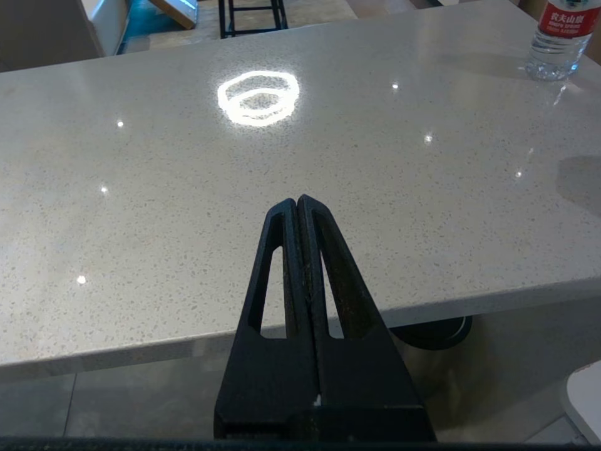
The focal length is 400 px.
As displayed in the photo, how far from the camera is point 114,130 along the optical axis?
551 millimetres

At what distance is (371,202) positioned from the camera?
17.24 inches

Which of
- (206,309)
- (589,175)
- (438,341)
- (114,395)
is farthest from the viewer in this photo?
(114,395)

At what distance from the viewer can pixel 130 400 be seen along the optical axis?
3.496 ft

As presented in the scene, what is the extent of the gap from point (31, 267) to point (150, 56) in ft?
1.51

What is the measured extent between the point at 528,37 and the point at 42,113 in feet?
2.53

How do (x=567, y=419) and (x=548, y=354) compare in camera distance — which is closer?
(x=567, y=419)

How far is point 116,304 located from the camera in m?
0.36

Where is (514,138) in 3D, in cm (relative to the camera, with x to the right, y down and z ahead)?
(25.3, -10.3, 50.1)

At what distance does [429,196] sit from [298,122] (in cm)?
20.2

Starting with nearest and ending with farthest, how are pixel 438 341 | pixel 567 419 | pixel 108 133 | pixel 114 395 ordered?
1. pixel 567 419
2. pixel 108 133
3. pixel 438 341
4. pixel 114 395

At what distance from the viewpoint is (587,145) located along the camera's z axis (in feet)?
1.61

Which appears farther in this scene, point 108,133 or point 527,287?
point 108,133

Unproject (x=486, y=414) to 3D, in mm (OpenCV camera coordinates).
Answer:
(431, 444, 976)

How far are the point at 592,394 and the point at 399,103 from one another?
38.8 cm

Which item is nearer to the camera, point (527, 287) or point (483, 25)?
point (527, 287)

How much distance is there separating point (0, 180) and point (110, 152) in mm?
144

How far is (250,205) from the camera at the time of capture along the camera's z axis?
441 mm

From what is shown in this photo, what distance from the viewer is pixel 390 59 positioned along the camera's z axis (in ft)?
2.11

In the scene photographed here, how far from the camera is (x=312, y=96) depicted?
0.58 metres

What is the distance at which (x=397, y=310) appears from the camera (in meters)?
0.35

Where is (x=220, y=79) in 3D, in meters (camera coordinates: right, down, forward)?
(-0.128, -0.231, 0.630)

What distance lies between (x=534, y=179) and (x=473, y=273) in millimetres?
155
